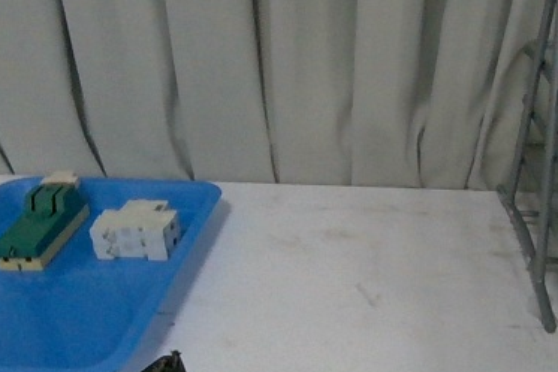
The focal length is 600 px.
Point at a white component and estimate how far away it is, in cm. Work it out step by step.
Pixel: (142, 227)
Opposite edges: (90, 230), (178, 230)
Size in pixels = 178 - 90 = 88 px
Real size ~ 8.3 cm
Depth = focal length * real size / size in pixels = 600 * 8.3 / 88 = 56.6 cm
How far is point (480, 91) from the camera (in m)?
0.67
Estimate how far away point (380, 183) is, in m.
0.75
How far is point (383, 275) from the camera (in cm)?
59.2
